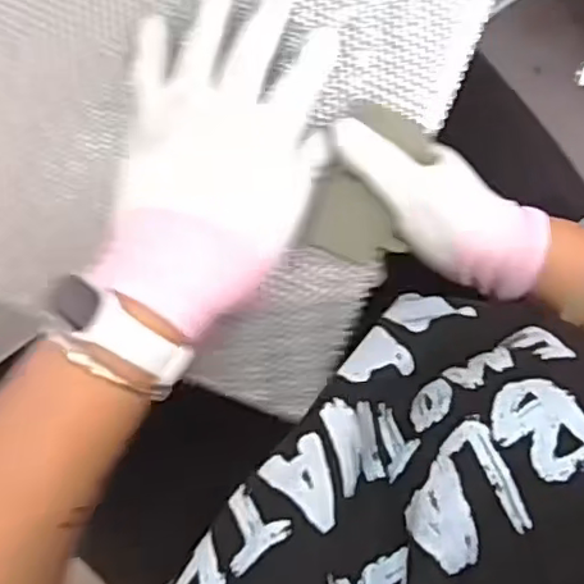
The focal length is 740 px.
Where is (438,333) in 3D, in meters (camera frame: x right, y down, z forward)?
(0.069, 0.018, 0.348)

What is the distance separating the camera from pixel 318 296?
1.376 feet

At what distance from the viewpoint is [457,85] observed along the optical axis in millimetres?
390

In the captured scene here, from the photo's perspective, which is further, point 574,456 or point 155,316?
point 155,316

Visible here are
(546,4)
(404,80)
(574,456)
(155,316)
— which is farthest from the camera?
(546,4)

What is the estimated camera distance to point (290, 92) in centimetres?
38.1

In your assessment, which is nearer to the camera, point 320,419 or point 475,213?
point 320,419

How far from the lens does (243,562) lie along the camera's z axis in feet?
0.92

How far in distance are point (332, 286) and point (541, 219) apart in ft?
0.40

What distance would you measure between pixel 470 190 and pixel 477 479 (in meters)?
0.18

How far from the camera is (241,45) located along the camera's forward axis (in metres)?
0.38

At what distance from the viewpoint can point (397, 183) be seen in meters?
0.39

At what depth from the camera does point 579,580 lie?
24.5 centimetres

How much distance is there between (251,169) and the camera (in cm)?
37.5

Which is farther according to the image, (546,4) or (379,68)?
(546,4)

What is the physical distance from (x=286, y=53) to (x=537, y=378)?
218 millimetres

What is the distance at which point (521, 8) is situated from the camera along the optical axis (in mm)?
1035

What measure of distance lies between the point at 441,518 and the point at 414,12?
259mm

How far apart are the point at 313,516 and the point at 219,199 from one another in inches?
6.27

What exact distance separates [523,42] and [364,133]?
811 mm

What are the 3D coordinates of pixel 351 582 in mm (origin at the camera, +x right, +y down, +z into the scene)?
(22, 99, 282)

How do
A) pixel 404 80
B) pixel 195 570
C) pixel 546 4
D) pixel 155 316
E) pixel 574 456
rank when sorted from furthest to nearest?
pixel 546 4 → pixel 404 80 → pixel 155 316 → pixel 195 570 → pixel 574 456

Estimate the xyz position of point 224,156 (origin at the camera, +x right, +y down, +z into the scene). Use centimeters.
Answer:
(-3.4, -7.0, 37.6)
